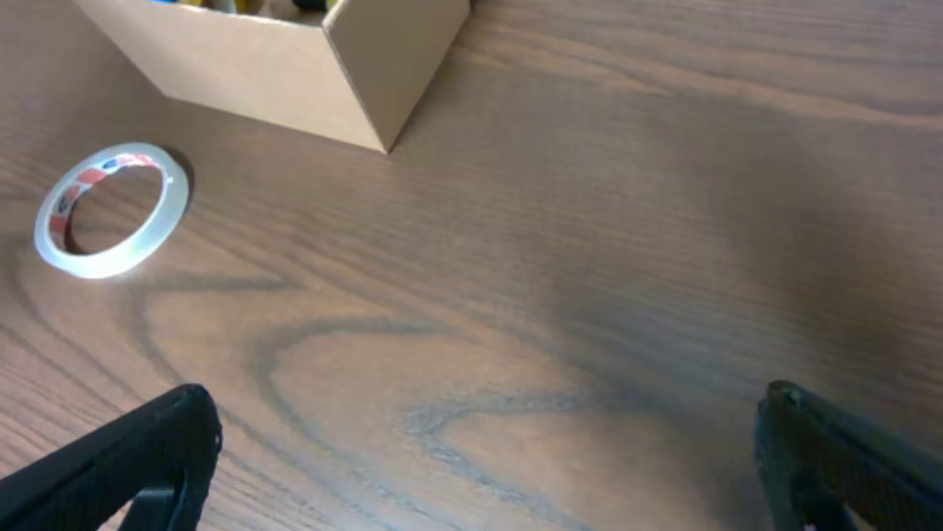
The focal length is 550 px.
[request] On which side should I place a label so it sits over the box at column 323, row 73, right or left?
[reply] left
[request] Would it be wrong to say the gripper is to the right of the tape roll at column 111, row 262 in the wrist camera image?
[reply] no
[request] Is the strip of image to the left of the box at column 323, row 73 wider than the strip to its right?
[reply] no
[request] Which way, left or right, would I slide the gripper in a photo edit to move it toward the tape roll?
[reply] left
